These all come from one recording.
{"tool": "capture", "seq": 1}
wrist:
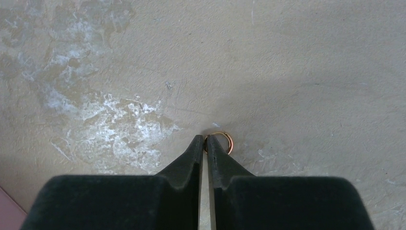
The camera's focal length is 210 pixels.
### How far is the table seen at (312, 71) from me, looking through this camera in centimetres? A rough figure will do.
Maybe 14 cm.

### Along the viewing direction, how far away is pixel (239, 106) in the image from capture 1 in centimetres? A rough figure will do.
Maybe 15 cm.

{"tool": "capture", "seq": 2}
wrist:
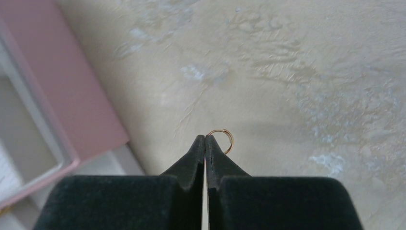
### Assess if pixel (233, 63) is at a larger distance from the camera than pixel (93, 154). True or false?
true

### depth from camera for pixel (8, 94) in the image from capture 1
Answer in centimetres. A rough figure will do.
16 cm or so.

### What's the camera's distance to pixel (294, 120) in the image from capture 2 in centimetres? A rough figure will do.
About 20 cm from the camera.

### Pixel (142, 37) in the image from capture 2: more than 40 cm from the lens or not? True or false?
false

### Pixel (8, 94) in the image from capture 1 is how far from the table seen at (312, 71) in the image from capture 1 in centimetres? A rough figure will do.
22 cm

